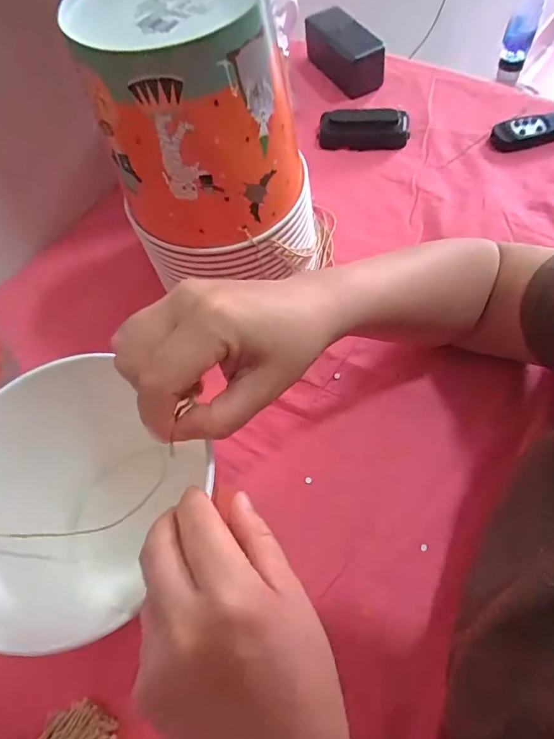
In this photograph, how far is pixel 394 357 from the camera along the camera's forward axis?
1.313ft

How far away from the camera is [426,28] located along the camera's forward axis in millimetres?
1174

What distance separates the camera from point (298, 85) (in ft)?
1.989

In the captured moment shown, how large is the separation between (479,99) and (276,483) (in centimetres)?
55.4

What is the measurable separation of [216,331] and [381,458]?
0.219 m

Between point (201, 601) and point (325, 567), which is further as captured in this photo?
point (325, 567)

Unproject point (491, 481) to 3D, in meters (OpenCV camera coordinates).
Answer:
(0.165, 0.087, 0.325)

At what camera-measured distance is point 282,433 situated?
38.1 cm

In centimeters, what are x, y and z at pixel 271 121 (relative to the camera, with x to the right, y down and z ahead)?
(-0.3, -17.1, 32.1)

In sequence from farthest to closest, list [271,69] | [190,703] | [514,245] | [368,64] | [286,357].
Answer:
[368,64], [514,245], [271,69], [286,357], [190,703]

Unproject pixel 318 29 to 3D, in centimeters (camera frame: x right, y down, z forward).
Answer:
(5.6, -43.9, 60.7)

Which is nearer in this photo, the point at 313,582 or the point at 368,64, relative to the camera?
the point at 313,582

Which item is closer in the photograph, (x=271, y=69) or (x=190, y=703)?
(x=190, y=703)

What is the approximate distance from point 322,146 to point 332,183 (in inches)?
2.62

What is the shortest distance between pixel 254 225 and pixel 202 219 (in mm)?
40

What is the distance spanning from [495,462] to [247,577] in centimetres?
24.0

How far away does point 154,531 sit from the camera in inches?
7.89

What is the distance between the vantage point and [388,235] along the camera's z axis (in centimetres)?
48.0

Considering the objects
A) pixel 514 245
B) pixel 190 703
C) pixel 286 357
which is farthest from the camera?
pixel 514 245

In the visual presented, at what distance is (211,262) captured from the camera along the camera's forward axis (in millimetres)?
376

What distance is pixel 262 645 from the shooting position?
160mm

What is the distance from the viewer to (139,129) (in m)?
0.301

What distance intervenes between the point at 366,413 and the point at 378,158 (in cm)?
33.1
